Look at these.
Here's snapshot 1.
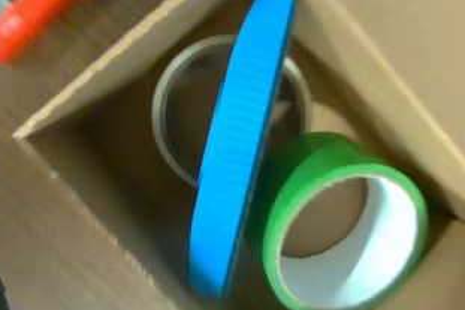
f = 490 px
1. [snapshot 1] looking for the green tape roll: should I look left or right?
right
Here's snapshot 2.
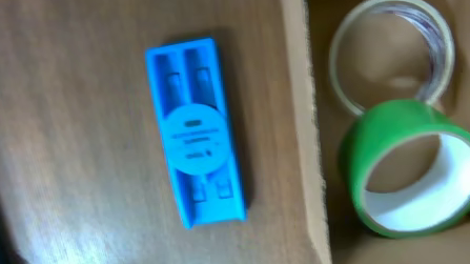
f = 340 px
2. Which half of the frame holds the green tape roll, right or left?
right
